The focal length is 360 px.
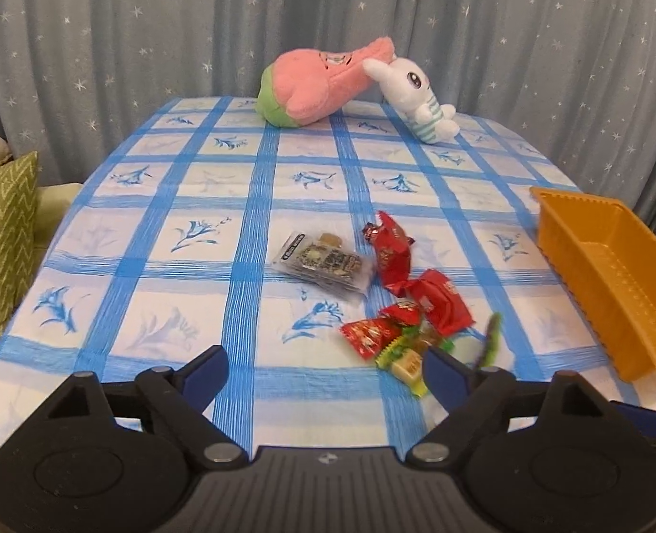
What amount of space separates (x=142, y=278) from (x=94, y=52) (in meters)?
0.707

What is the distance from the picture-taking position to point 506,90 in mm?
783

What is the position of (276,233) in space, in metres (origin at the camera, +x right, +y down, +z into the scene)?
(-0.053, -0.034, 0.361)

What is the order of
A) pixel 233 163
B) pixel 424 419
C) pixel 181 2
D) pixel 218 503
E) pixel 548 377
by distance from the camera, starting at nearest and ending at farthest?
pixel 218 503 → pixel 424 419 → pixel 548 377 → pixel 233 163 → pixel 181 2

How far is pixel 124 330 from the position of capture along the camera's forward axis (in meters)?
0.252

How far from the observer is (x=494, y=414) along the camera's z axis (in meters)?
0.074

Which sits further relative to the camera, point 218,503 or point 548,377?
point 548,377

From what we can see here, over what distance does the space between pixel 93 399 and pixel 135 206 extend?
359 millimetres

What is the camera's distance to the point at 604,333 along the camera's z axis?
273 mm

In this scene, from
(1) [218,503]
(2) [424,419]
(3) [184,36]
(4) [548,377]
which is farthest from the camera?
(3) [184,36]

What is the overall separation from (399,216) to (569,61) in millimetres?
795

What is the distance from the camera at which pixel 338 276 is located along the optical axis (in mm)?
297

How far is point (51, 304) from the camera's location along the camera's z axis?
25.5 cm

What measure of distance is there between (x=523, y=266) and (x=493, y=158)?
303 millimetres

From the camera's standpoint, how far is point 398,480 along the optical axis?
53mm

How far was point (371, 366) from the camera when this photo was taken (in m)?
0.257

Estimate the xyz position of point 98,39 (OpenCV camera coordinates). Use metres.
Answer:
(-0.537, -0.531, 0.576)

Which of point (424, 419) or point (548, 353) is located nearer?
point (424, 419)

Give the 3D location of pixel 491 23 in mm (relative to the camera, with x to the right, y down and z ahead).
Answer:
(406, -602, 661)

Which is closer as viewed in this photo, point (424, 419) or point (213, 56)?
point (424, 419)

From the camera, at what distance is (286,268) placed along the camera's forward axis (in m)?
0.309

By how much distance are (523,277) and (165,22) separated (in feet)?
2.740

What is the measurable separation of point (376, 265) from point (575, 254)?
0.217 m
